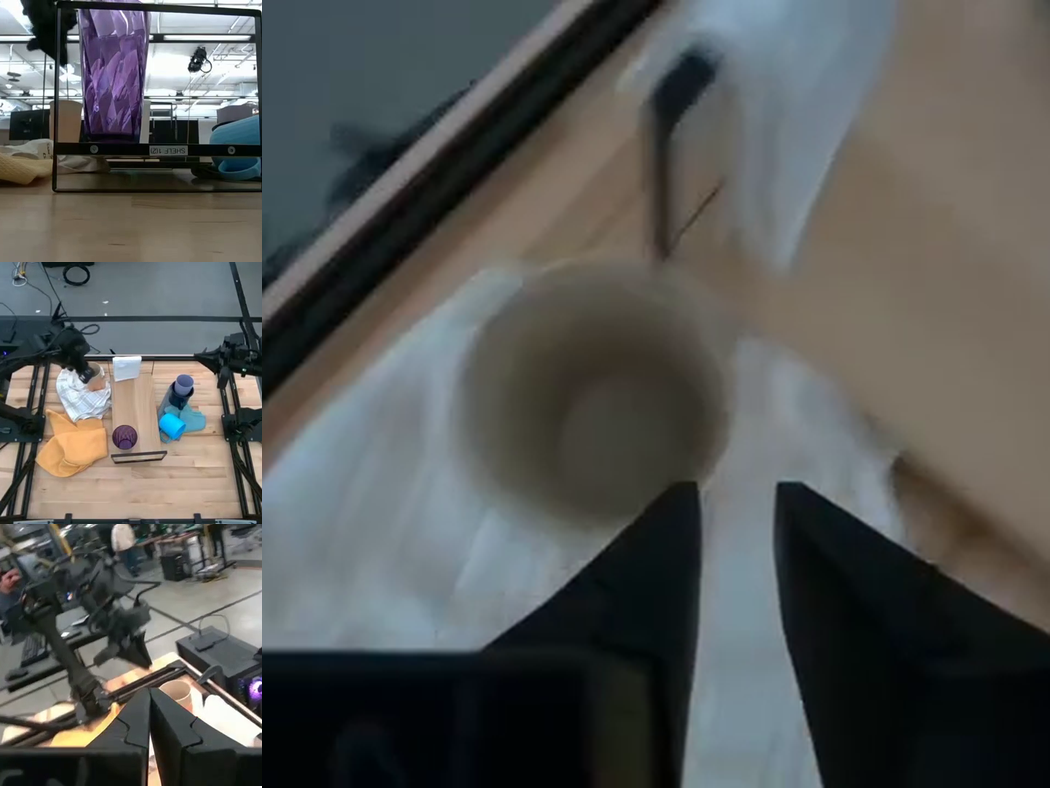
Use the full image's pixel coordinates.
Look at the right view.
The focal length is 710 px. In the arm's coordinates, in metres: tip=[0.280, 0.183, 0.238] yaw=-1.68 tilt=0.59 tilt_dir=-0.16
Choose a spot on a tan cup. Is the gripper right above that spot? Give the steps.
Tan cup: pixel (593, 414)
Where the gripper would land: (695, 556)
Offset right in the picture ≈ -0.049 m
Offset up in the picture ≈ 0.068 m
Picture right, in the arm's axes = (cos(yaw), sin(yaw)) = (cos(-1.68), sin(-1.68)) = (-0.109, -0.994)
Picture up, in the arm's axes = (-sin(yaw), cos(yaw)) = (0.994, -0.109)
Move = offset right × picture right + offset up × picture up = -0.049 × (-0.109, -0.994) + 0.068 × (0.994, -0.109) = (0.073, 0.041) m
Goal = tip + move = (0.280, 0.183) + (0.073, 0.041) = (0.353, 0.224) m
Distance to move = √(0.073² + 0.041²) = 0.084 m
Lined up (within 0.02 m)? 0.084 ≥ 0.02, so no
